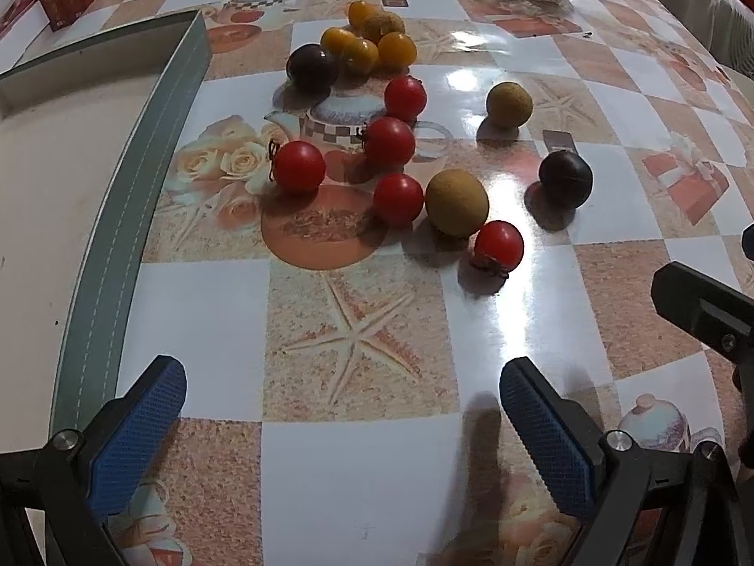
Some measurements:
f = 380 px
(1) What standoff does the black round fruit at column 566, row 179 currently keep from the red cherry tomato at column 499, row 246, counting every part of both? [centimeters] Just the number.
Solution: 3.5
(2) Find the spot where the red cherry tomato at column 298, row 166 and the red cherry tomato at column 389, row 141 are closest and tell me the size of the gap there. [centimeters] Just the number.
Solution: 1.8
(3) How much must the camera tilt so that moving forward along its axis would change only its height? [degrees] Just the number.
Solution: 25
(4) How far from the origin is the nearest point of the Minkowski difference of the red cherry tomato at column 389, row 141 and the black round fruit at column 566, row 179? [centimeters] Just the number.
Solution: 5.9
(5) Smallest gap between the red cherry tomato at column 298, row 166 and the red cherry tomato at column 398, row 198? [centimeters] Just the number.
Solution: 2.4
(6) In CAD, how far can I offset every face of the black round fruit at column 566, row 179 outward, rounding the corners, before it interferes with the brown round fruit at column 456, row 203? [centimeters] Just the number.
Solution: 3.8
